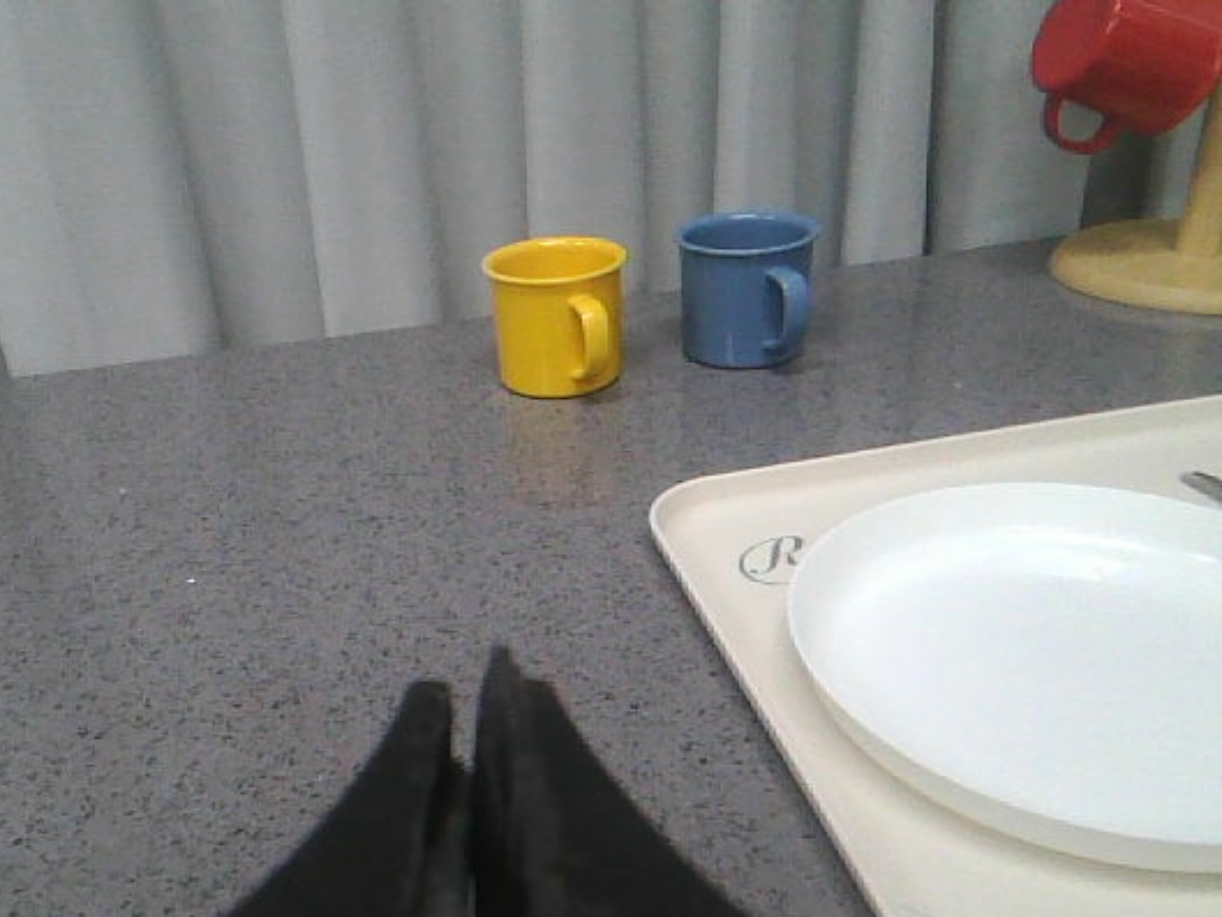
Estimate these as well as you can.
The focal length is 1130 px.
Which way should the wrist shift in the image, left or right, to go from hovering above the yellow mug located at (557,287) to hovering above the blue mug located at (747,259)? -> right
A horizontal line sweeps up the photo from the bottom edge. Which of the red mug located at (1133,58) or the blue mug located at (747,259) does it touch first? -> the blue mug
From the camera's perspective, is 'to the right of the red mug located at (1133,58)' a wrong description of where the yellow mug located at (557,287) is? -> yes
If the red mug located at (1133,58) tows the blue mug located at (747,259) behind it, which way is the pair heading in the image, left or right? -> right
